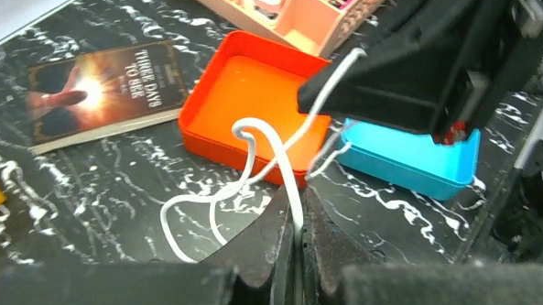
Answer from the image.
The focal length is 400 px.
If the robot turns its camera a little to the right, does the book move toward the middle of the view? -> no
Relative to the book, is the camera's pointing error a rightward one? -> yes
